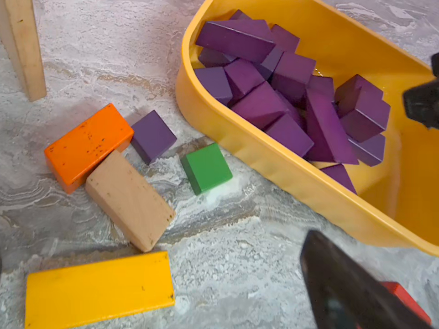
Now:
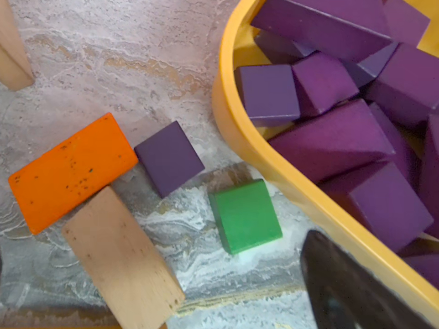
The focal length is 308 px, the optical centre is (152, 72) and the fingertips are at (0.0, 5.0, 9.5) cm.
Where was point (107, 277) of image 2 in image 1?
[122, 206]
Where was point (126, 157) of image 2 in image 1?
[126, 129]
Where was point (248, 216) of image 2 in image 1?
[210, 166]
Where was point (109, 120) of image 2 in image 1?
[111, 107]
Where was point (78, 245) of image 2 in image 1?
[100, 188]
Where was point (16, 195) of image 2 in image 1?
[51, 162]
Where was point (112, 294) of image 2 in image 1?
[127, 216]
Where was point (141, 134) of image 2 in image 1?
[131, 121]
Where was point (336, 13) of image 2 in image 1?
[244, 30]
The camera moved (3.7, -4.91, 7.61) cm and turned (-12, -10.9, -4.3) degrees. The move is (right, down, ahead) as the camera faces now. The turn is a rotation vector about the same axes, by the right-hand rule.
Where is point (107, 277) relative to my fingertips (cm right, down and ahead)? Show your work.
Same point in image 1: (122, 206)
Lens distortion: small
Corrected for the turn = (122, 206) rotated by (12, 10.9, 4.3) degrees = (174, 134)
Parallax in y = 134 − 277 = -143 px
Pixels from centre = 134 − 72 = 62 px
Depth = (focal length × move down − pixels from centre × move ahead) ÷ parallax = (308 × (-4.91) − 62 × 7.61) ÷ (-143) = (-1512.28 − 471.82) ÷ (-143) = -1984.1 ÷ (-143) = 13.9 cm
Right of the camera ≈ -2.0 cm
Down from the camera ≈ 8.7 cm
Offset = (right, down, depth) − fingertips = (-2.0, 8.7, 13.9) − (0.0, 5.0, 9.5) = (-2.0, 3.7, 4.4) cm
Between the fingers? no
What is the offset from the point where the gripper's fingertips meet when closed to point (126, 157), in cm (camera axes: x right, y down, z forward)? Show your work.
Same point in image 1: (126, 129)
Lens distortion: small
Corrected for the turn = (126, 129) rotated by (12, 10.9, 4.3) degrees = (183, 64)
Parallax in y = 64 − 157 = -93 px
Pixels from centre = 64 − 72 = -8 px
Depth = (focal length × move down − pixels from centre × move ahead) ÷ parallax = (308 × (-4.91) − (-8) × 7.61) ÷ (-93) = (-1512.28 − (-60.88)) ÷ (-93) = -1451.4 ÷ (-93) = 15.6 cm
Right of the camera ≈ -1.3 cm
Down from the camera ≈ 4.0 cm
Offset = (right, down, depth) − fingertips = (-1.3, 4.0, 15.6) − (0.0, 5.0, 9.5) = (-1.3, -1.0, 6.1) cm
Between the fingers? no
